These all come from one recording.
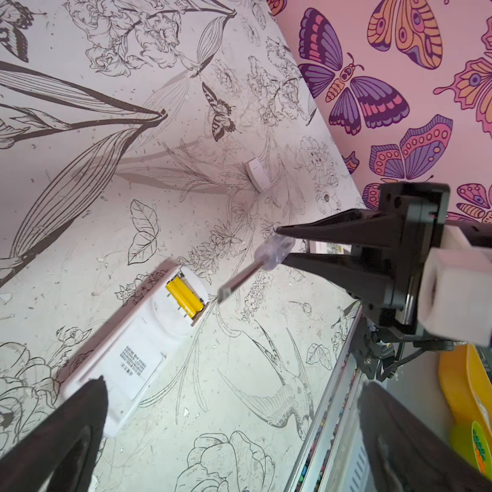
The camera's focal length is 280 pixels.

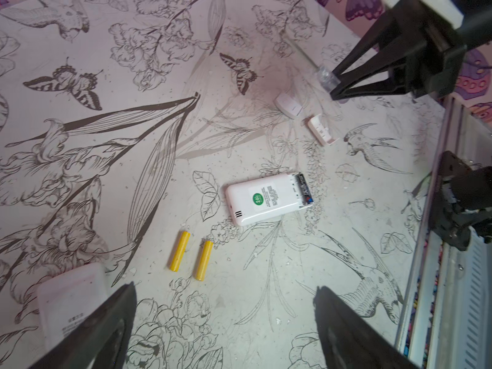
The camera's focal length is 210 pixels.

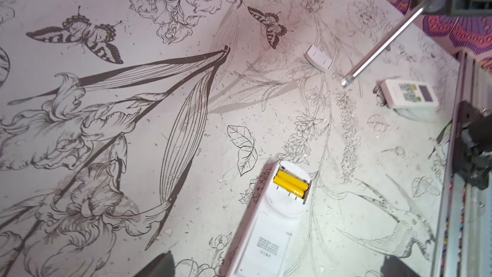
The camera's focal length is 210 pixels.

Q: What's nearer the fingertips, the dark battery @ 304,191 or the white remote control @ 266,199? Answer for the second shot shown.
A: The white remote control.
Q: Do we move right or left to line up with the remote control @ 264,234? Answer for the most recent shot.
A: That's left.
